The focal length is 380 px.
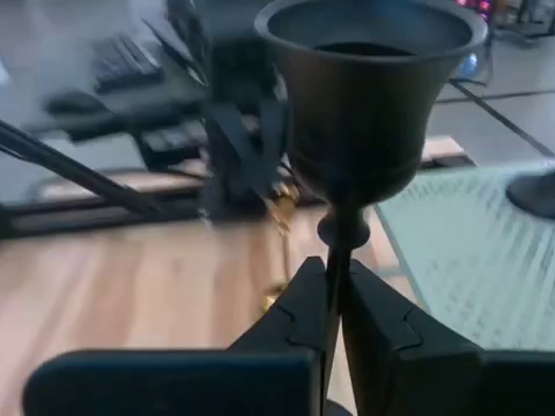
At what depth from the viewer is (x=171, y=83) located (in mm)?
874

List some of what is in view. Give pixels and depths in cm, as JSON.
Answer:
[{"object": "black candle stick holder", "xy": [367, 81], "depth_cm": 6.4}]

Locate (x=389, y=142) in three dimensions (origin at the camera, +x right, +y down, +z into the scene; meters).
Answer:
(0.022, -0.013, 0.072)

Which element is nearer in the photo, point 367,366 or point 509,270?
point 367,366

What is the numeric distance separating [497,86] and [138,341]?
11.076 feet

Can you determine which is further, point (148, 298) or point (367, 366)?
point (148, 298)

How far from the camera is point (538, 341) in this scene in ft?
0.72

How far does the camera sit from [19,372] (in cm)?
39.5

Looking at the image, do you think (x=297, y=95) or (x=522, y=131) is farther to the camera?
(x=522, y=131)

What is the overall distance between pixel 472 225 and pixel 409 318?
28.3 cm

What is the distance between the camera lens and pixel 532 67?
10.411 ft

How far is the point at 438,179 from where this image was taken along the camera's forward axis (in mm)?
370

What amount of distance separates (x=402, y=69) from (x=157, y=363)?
57 millimetres

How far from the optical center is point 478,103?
2.75 m

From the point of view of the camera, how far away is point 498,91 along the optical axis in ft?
9.33

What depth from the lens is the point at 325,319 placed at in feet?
0.22

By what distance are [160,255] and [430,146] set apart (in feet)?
1.64

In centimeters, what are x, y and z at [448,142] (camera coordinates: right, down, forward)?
(31.9, -12.2, 68.1)
